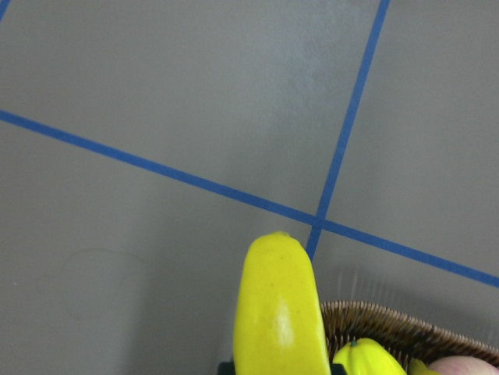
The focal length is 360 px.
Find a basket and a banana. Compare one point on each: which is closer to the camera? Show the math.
Basket: at (409, 337), depth ≈ 32.1 cm
Banana: at (279, 336), depth ≈ 14.8 cm
Comparison: 14.8 < 32.1
Closer to the camera: banana
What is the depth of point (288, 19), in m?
0.400
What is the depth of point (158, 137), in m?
0.380
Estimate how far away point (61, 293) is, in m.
0.356
